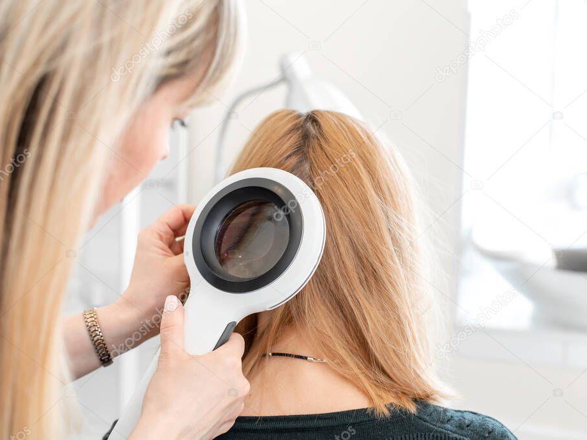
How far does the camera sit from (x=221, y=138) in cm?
161

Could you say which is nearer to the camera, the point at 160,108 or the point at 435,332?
the point at 160,108

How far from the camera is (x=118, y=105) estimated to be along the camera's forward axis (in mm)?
684

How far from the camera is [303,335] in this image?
68 cm

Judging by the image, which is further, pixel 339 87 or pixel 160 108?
pixel 339 87

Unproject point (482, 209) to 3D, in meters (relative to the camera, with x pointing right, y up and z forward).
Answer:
(0.50, 0.03, 1.43)

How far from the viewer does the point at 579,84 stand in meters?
1.32

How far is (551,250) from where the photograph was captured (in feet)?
4.48

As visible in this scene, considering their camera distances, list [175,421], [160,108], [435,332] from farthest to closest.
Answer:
[435,332]
[160,108]
[175,421]

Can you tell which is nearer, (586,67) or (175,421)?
(175,421)

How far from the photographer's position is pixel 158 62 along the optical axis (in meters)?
0.74

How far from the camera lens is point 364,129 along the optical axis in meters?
0.74

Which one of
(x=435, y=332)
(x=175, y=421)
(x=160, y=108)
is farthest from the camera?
(x=435, y=332)

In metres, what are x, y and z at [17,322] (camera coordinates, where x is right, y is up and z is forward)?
(-0.29, -0.11, 0.56)

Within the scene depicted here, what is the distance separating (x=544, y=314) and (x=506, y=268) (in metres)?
0.15

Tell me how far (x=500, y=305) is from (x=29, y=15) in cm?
128

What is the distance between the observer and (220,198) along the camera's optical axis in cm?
62

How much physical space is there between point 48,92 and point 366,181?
0.39 m

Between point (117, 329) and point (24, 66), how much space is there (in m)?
0.47

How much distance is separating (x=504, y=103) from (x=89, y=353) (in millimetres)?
1152

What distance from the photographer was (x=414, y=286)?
749 mm

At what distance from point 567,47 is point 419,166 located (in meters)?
0.46

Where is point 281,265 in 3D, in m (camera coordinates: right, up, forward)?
(-0.01, -0.05, 0.58)
